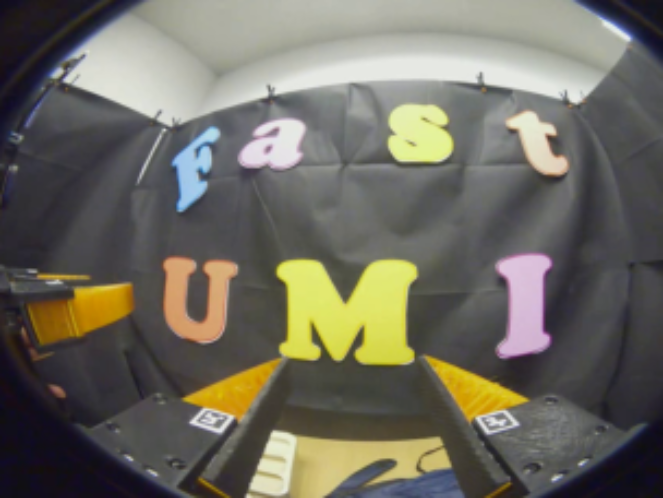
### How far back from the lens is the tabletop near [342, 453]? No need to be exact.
20 in

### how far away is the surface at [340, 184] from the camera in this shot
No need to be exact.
28 in

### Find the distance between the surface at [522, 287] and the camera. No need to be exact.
20 in

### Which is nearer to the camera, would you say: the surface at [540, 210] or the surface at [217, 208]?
the surface at [540, 210]

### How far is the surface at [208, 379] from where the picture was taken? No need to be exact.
25 in

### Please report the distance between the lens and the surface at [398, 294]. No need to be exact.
23 in

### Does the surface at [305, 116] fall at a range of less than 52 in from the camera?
yes

